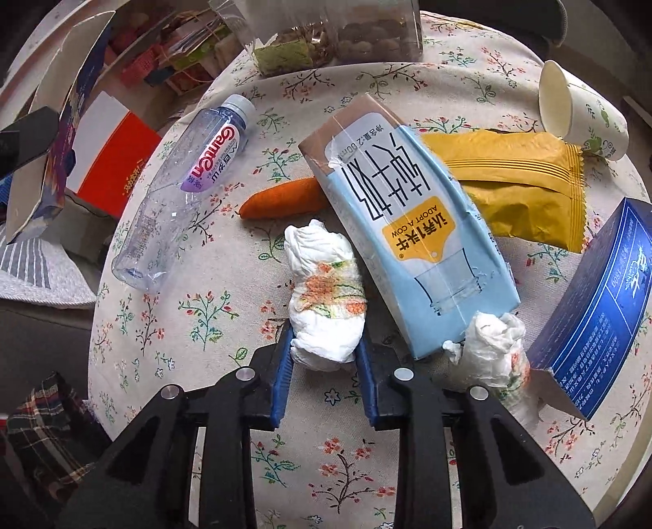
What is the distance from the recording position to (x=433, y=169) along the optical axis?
0.091m

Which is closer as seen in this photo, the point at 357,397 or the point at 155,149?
the point at 357,397

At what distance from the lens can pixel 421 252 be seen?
9.3cm

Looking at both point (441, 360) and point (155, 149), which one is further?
point (155, 149)

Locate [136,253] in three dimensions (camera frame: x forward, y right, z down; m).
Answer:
(0.159, -0.151, -0.010)

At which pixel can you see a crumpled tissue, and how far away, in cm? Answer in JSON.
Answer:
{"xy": [323, 301], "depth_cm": 10.5}

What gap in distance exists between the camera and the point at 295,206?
0.484ft

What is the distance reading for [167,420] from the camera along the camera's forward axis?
52 millimetres

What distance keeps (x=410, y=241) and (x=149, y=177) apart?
317mm

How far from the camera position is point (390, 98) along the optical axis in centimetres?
17.0

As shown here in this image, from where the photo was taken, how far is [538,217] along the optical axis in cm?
8.4

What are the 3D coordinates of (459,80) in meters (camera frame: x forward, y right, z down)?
(0.146, 0.113, -0.157)

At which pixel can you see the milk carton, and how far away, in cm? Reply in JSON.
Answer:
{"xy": [412, 227], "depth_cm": 9.5}

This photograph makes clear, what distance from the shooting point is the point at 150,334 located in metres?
0.177

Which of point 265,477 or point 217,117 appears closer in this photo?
point 265,477

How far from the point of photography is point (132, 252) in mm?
157

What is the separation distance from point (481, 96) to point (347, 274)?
0.638 ft

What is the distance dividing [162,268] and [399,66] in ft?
0.894

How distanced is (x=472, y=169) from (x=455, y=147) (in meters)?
0.019
